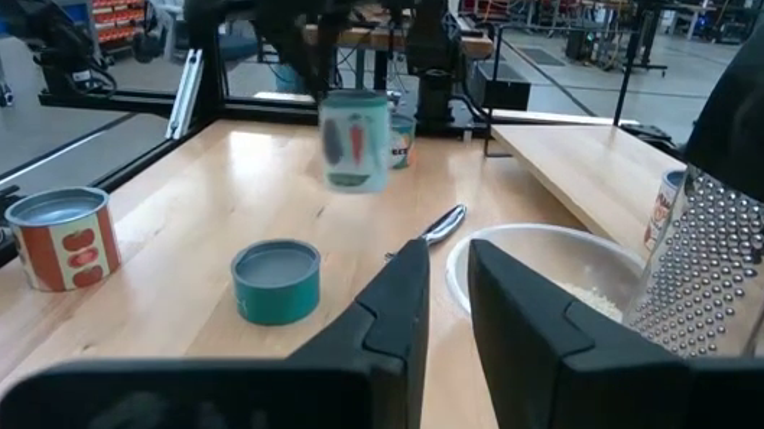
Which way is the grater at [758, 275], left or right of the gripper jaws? Right.
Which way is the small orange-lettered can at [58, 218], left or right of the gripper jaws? Left.
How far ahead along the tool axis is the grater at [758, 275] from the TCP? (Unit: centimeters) 5.1 centimeters.
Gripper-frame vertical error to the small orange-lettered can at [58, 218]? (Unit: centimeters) Down 8.9 centimeters.
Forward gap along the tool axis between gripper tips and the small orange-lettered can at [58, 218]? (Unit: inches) 8.7 inches.
